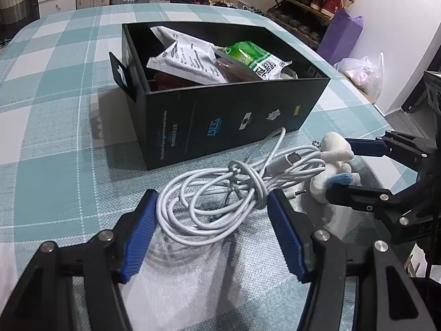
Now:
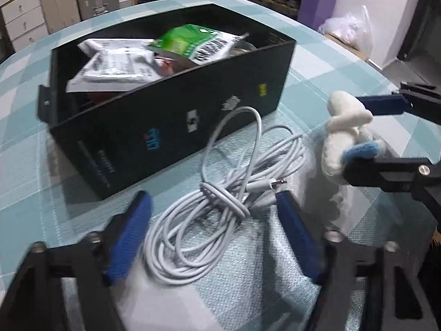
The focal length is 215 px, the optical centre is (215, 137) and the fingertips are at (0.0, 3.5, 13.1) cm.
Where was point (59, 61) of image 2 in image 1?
[128, 37]
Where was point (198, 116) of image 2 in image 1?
[250, 118]
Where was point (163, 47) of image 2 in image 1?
[231, 55]
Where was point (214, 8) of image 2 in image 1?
[265, 31]
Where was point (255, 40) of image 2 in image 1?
[297, 69]
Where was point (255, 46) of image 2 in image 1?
[297, 74]
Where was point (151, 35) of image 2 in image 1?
[211, 40]
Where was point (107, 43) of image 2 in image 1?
[176, 36]
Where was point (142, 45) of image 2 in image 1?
[205, 47]
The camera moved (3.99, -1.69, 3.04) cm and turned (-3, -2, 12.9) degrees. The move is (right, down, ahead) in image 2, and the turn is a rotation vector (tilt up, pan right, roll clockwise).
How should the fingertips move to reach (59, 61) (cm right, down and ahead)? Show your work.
In image 1: (128, 37)
Lens distortion: too large to triangulate
Estimated depth ~ 14.0 cm
Right of the camera ~ -13.4 cm
Down from the camera ~ -6.5 cm
From the fingertips = (right, down, depth) - fingertips = (-13.4, -6.5, 14.0) - (0.0, 3.5, 13.1) = (-13.4, -10.0, 0.9) cm
Between the fingers? no
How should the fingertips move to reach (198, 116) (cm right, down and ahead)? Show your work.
In image 1: (250, 118)
Lens distortion: small
Corrected for the turn = (250, 118) rotated by (3, 2, -12.9) degrees = (251, 98)
Parallax in x = 251 - 198 = 53 px
Pixels from centre = 251 - 215 = 36 px
Depth = (focal length * move right - pixels from centre * move ahead) / parallax = (215 * 3.99 - 36 * 3.04) / 53 = (857.85 - 109.44) / 53 = 748.41 / 53 = 14.1 cm
Right of the camera = (x - centre x) * depth / focal length = (198 - 215) * 14.1 / 215 = -1.1 cm
Down from the camera = (y - centre y) * depth / focal length = (116 - 137) * 14.1 / 215 = -1.4 cm
From the fingertips = (right, down, depth) - fingertips = (-1.1, -1.4, 14.1) - (0.0, 3.5, 13.1) = (-1.1, -4.9, 1.0) cm
Between the fingers? no
